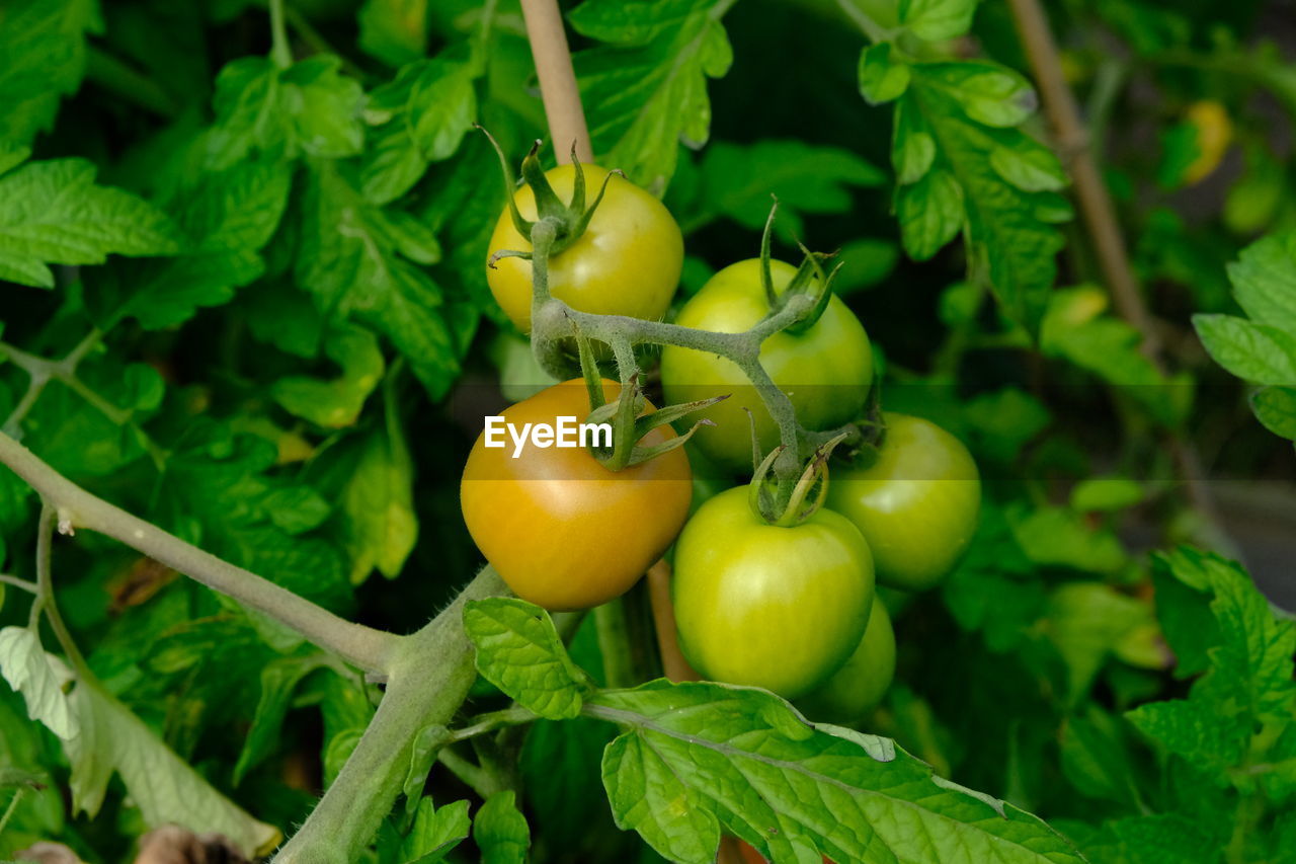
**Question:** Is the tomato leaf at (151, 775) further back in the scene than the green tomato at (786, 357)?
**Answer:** yes

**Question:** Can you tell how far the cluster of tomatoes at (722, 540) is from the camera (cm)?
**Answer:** approximately 42.1 cm

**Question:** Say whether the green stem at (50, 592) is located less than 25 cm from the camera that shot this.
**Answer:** no

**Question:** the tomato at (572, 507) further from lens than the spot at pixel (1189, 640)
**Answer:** no

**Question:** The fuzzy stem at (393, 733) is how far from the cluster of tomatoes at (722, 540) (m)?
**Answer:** approximately 0.098 m

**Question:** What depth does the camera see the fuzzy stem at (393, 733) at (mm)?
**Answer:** approximately 424 mm

